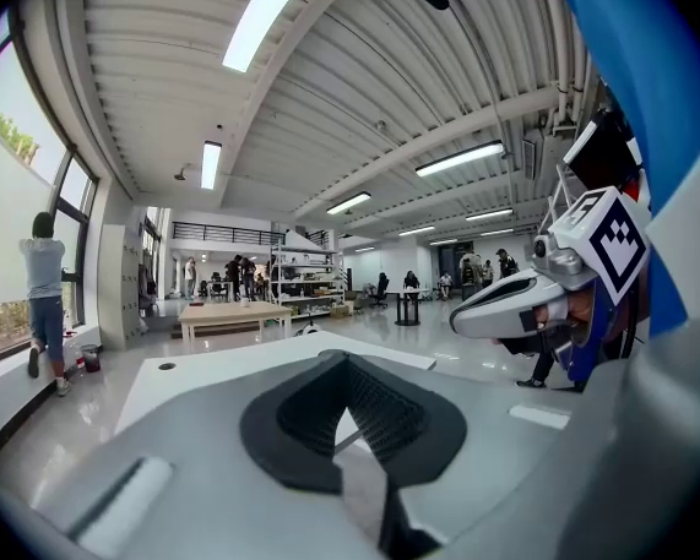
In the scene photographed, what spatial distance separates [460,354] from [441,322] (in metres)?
1.602

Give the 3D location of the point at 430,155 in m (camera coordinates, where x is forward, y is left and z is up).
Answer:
(2.366, -1.275, 1.903)

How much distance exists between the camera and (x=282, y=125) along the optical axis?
5.506 ft

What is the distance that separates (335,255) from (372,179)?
7.510ft

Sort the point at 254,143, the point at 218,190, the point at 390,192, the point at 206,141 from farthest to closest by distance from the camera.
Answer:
the point at 390,192
the point at 218,190
the point at 254,143
the point at 206,141

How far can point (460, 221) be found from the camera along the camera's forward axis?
16.259ft

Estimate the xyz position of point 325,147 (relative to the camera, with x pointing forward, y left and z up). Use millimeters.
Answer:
(2198, 329, 1852)

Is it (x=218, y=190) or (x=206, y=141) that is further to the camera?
(x=218, y=190)

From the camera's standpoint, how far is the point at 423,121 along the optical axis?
67.27 inches

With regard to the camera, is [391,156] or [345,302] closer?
[391,156]

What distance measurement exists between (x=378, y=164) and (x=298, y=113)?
1400 mm

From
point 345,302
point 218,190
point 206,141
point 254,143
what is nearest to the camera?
point 206,141

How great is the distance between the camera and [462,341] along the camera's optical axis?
8.812 feet

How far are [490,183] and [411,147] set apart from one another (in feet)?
7.083

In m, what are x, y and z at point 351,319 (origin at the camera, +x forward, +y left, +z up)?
(4.500, -0.032, -0.966)

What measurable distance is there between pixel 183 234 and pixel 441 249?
8118 millimetres

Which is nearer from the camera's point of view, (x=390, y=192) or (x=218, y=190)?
(x=218, y=190)

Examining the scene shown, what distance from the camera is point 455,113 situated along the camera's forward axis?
1503mm

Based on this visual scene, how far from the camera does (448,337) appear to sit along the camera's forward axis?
292.7cm

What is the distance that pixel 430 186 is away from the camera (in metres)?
3.402

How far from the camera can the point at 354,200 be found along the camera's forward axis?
10.483ft

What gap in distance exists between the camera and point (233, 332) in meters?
3.223

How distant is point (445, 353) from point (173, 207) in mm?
5491
